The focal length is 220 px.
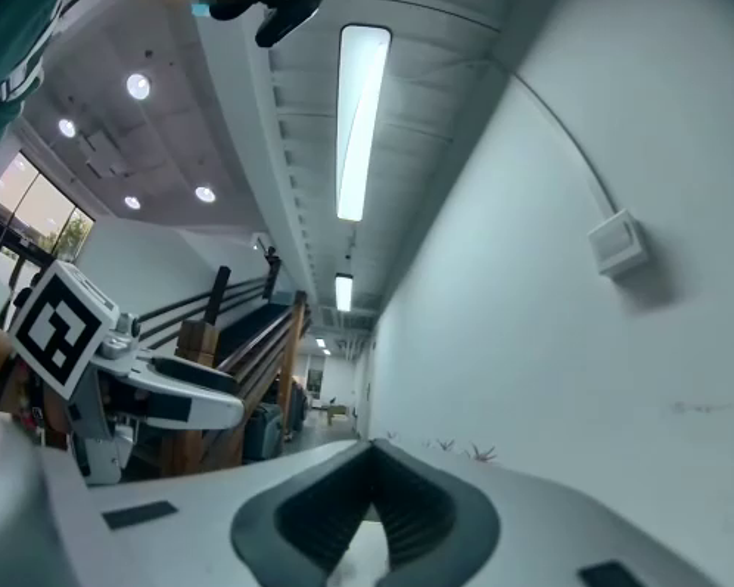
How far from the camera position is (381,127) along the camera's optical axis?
131.6 cm

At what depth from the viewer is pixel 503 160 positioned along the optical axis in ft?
2.246

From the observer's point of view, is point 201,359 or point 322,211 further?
point 322,211

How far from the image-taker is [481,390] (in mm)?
613

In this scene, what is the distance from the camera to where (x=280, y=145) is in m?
1.425

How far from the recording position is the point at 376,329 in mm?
3671

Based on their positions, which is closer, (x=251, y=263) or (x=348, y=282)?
(x=348, y=282)

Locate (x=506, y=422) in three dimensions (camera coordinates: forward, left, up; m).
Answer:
(0.457, -0.366, -0.325)

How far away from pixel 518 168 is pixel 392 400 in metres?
1.811

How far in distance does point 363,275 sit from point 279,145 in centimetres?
201.6

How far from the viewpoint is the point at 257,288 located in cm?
465.6

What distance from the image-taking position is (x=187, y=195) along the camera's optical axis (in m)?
2.626

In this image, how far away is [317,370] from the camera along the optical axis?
4651 millimetres

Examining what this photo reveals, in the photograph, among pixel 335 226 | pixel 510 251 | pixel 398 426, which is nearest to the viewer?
pixel 510 251

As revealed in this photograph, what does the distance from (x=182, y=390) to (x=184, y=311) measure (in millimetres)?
3493

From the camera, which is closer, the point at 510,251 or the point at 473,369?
the point at 510,251

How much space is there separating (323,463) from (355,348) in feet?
15.276

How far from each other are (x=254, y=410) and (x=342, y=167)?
93.99 inches

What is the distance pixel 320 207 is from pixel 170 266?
6.903 ft

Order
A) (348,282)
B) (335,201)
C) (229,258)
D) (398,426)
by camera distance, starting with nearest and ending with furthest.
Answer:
1. (398,426)
2. (335,201)
3. (348,282)
4. (229,258)

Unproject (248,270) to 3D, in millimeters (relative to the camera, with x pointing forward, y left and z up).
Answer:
(4432, 2484, 531)

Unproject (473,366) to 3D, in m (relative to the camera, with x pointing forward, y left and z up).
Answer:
(0.690, -0.370, -0.244)

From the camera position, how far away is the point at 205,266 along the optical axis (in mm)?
3053
